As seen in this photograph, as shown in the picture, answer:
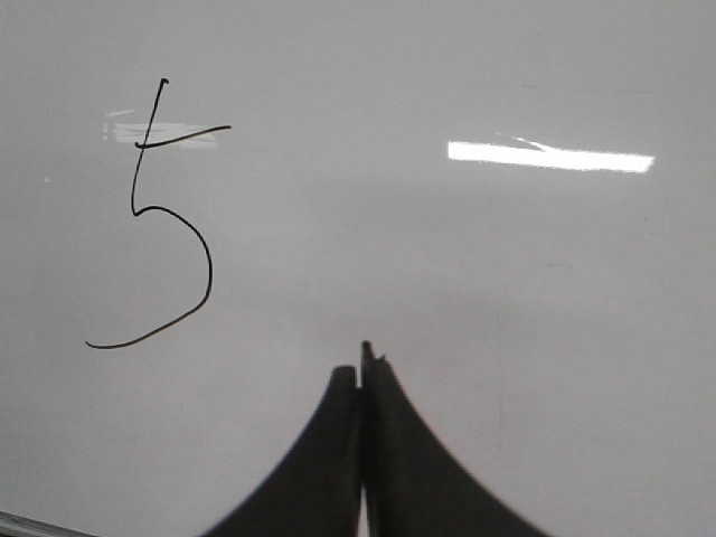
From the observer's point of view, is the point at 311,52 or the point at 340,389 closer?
the point at 340,389

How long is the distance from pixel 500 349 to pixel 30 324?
340 millimetres

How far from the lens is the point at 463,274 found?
337 millimetres

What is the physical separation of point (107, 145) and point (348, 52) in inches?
7.04

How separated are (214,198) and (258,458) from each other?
0.18 meters

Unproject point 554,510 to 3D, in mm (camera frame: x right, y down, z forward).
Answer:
(123, 157, 343)

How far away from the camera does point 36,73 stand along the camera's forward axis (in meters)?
0.39

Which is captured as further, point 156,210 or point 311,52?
point 156,210

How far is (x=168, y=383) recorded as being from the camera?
396mm

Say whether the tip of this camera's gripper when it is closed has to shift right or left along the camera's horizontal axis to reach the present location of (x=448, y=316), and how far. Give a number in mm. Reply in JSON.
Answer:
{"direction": "right", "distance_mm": 55}

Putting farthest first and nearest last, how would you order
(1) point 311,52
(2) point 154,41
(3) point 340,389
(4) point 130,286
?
(4) point 130,286 > (2) point 154,41 > (1) point 311,52 > (3) point 340,389

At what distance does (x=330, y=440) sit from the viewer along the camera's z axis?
83mm

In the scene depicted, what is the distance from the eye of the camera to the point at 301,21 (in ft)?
1.11

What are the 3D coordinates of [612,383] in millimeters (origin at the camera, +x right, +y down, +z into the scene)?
(151, 74, 324)

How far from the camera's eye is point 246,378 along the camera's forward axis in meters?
0.38

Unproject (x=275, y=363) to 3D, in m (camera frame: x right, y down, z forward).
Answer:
(-0.053, 0.073, 0.374)

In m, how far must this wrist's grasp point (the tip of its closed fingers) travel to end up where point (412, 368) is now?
0.24

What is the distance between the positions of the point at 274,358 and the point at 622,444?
22.1cm

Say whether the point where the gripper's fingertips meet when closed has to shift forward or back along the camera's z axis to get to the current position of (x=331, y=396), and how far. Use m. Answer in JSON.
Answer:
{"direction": "back", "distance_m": 0.019}

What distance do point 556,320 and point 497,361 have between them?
0.142 feet

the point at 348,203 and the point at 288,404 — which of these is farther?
the point at 288,404

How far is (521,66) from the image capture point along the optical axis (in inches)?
12.33

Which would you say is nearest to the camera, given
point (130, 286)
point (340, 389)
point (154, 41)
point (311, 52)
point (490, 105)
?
point (340, 389)

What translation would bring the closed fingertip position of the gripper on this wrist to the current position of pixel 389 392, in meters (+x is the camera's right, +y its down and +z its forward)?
(0.003, -0.007, -0.017)

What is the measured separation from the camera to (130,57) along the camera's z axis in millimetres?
370

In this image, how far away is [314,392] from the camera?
14.57 inches

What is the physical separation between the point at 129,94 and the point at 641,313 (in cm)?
35.0
